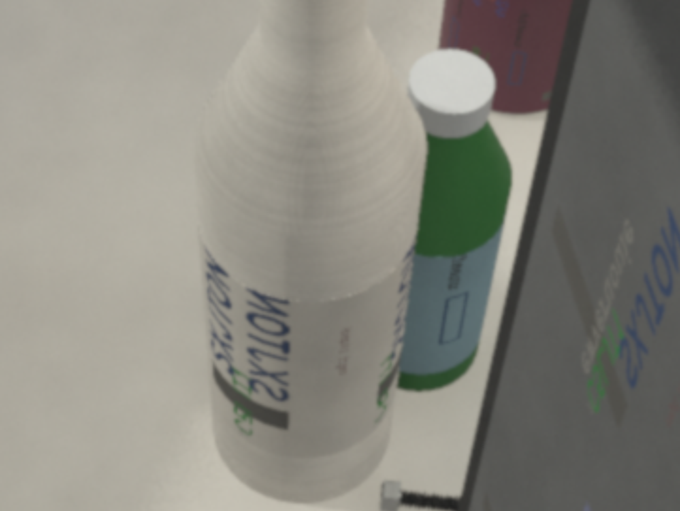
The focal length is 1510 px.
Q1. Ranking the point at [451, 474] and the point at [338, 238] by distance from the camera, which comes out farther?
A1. the point at [451, 474]

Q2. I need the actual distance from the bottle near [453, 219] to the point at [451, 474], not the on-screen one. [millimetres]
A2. ~128 millimeters

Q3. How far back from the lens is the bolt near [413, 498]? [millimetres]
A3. ~612 millimeters

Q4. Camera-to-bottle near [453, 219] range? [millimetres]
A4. ~554 millimeters

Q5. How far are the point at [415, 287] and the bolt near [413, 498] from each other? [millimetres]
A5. ~90 millimeters

